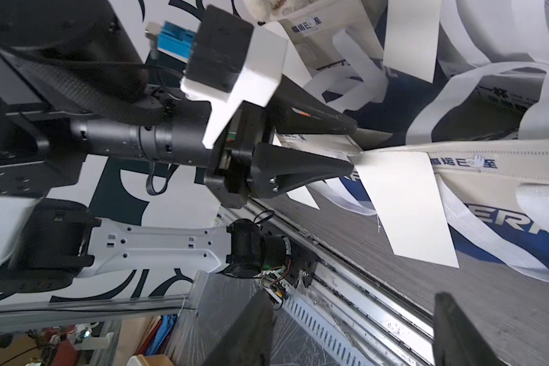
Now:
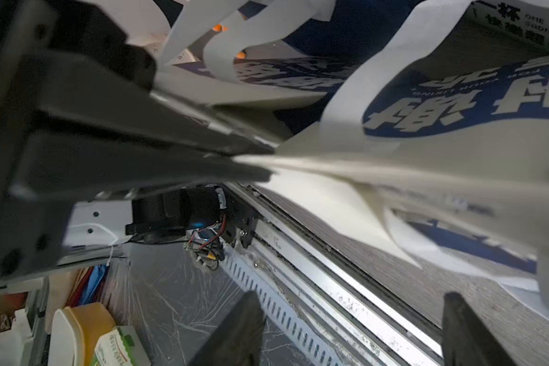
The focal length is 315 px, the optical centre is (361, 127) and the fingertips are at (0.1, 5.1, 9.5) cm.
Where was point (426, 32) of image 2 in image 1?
[457, 93]
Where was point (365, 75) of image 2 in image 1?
[427, 113]
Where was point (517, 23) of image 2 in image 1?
[507, 99]
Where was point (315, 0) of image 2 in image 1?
[374, 89]
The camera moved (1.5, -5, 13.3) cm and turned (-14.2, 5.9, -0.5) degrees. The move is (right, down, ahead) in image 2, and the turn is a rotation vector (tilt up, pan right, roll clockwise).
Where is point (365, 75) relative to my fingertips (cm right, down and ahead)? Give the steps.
In image 1: (427, 113)
Lens distortion: small, but non-square pixels can throw off triangulation
Estimated depth ≈ 14.9 cm
Right of the camera ≈ 0.2 cm
Down from the camera ≈ -2.3 cm
From the fingertips = (right, down, depth) - fingertips = (0.2, -2.3, 14.9) - (0.1, 5.1, 9.5) = (0.1, -7.4, 5.4) cm
Would closing now pinch that exact spot? no
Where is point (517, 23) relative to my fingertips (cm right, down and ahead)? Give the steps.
In image 1: (507, 99)
Lens distortion: small
With the camera's turn undone = (507, 99) rotated by (14.2, -5.9, 0.5) degrees = (476, 21)
Parallax in x = 476 - 517 = -41 px
Pixels from centre = 476 - 361 = 115 px
Depth = (focal length · move right - pixels from centre · move ahead) / parallax = (315 · 1.5 - 115 · 13.3) / (-41) = (472.5 - 1529.5) / (-41) = -1057 / (-41) = 25.8 cm
Right of the camera ≈ 12.9 cm
Down from the camera ≈ -8.0 cm
From the fingertips = (right, down, depth) - fingertips = (12.9, -8.0, 25.8) - (0.1, 5.1, 9.5) = (12.8, -13.1, 16.3) cm
Would closing now pinch that exact spot? no
